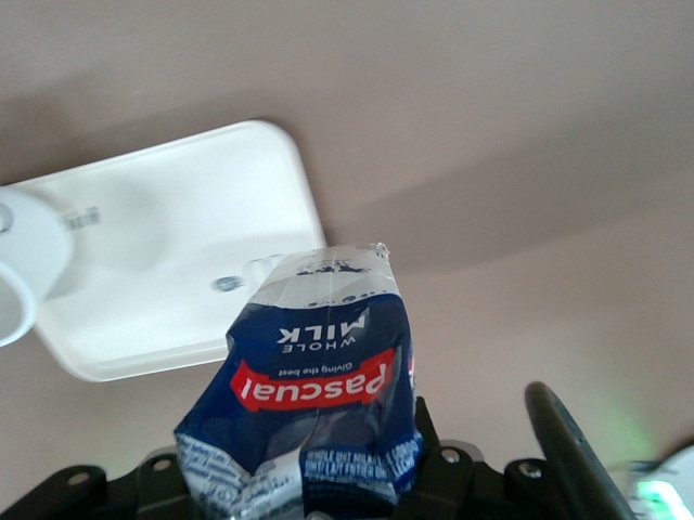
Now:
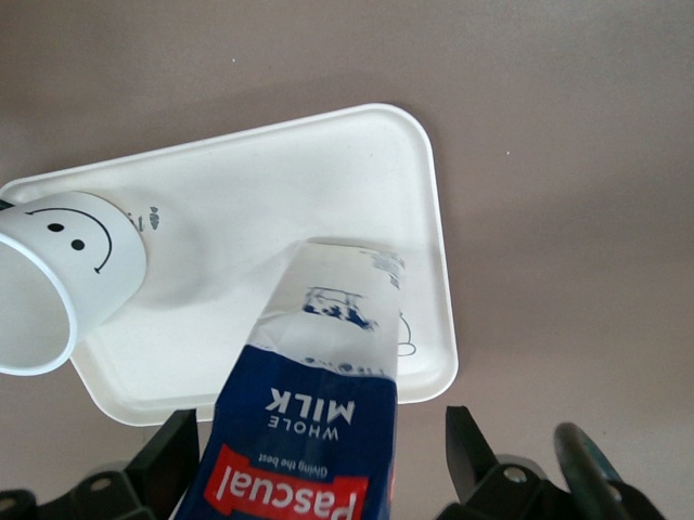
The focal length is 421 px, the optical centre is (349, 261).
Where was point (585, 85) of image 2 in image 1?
[404, 96]
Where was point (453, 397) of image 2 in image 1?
hidden
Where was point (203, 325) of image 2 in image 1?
[146, 297]
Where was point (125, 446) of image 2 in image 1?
[98, 400]
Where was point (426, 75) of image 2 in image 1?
[286, 95]
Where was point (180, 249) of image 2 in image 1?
[119, 239]
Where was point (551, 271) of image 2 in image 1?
[405, 234]
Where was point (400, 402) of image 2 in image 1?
hidden
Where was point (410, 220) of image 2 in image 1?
[291, 204]
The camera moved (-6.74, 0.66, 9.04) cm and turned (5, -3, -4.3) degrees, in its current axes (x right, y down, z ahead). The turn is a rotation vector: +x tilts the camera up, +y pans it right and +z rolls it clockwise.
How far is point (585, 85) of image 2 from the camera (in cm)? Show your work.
In image 1: (404, 96)
Lens distortion: small
Corrected for the turn = (404, 96) rotated by (-5, 3, 4.3) degrees = (435, 141)
Shift in x = 435 − 585 = -150 px
Pixels from centre = 435 − 349 = 86 px
Depth = (focal length × move right − pixels from centre × move ahead) / shift = (421 × (-6.74) − 86 × 9.04) / (-150) = (-2837.54 − 777.44) / (-150) = -3614.98 / (-150) = 24.1 cm
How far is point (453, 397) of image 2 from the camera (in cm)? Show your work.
In image 1: hidden, so can't triangulate
Estimated depth ≈ 33.6 cm
